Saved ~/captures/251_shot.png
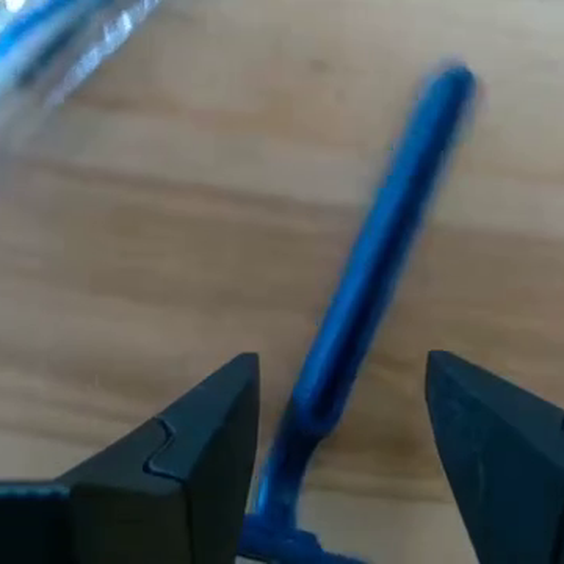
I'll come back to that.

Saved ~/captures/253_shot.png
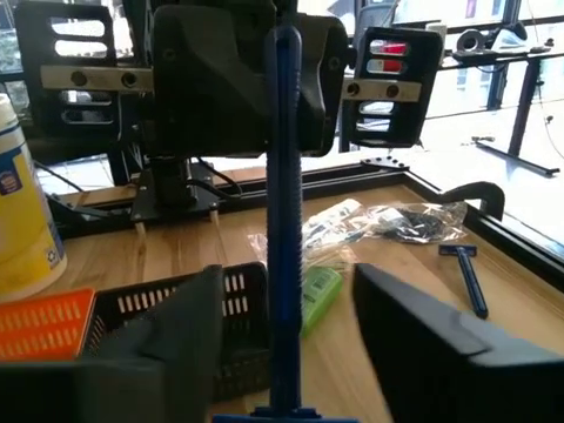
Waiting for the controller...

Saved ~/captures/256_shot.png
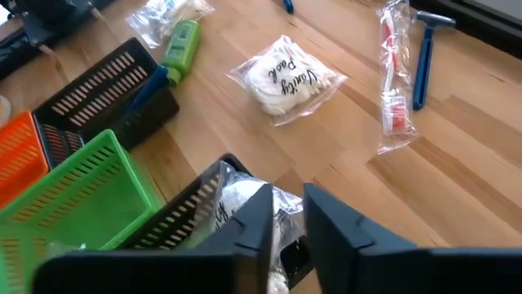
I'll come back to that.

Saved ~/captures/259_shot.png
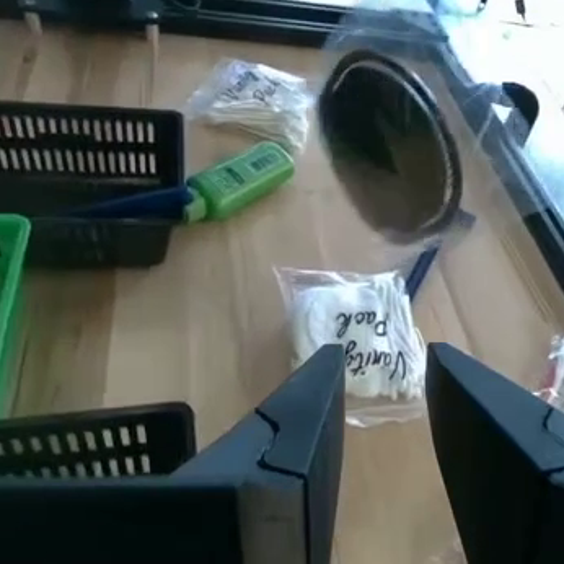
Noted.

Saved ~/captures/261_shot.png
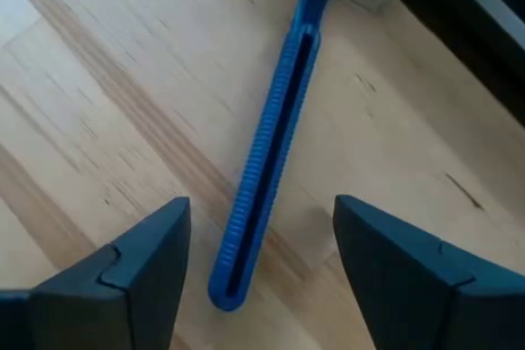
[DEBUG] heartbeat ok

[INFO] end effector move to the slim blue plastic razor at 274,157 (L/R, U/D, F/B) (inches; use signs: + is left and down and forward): 0.0, -0.6, 0.1
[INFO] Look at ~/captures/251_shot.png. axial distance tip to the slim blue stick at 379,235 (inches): 0.7
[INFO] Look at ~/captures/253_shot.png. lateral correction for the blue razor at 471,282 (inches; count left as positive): -7.7
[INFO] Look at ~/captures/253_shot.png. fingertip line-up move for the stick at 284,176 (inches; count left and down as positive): 0.1, -1.2
